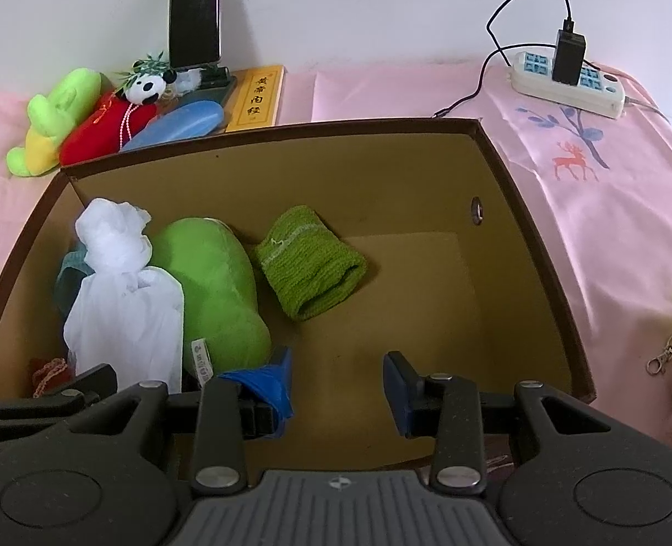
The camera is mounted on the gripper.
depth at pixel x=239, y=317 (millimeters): 209
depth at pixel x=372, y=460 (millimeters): 215
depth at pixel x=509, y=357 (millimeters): 213
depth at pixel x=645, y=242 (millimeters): 288
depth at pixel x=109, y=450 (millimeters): 59
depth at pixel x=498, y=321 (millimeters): 230
